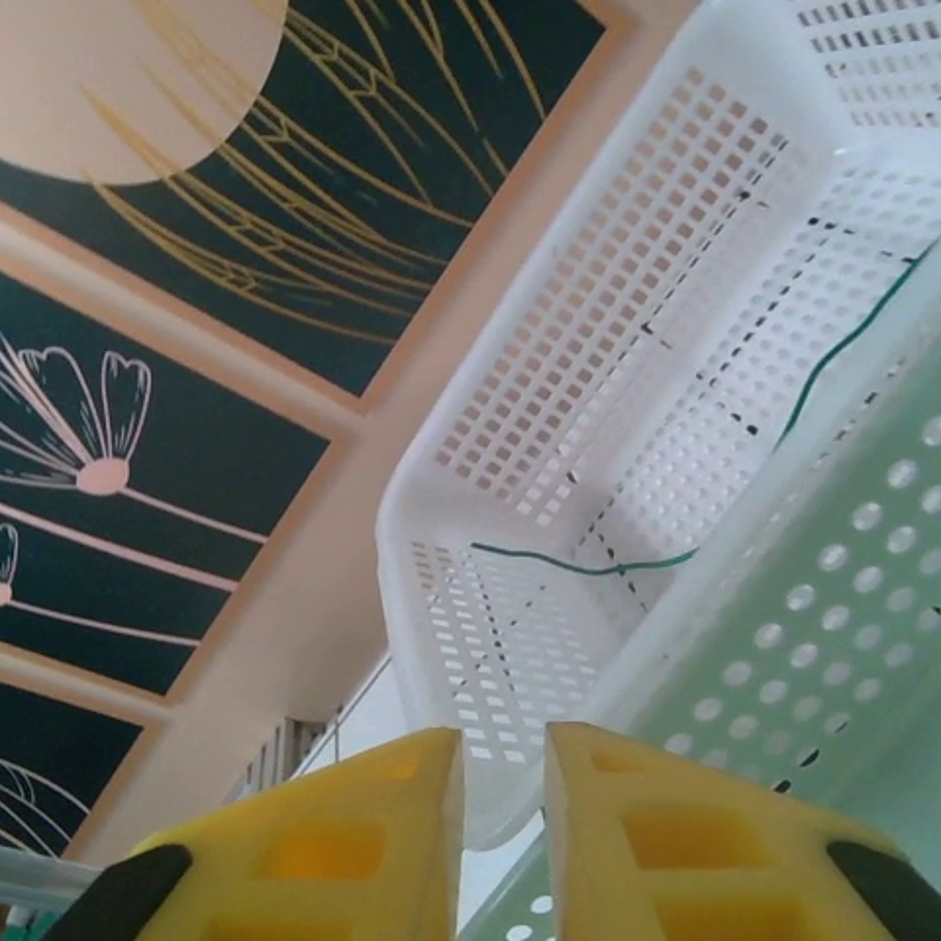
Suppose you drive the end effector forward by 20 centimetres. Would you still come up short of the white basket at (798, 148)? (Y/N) Y
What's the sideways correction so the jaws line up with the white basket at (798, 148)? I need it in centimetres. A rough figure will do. right by 16 centimetres
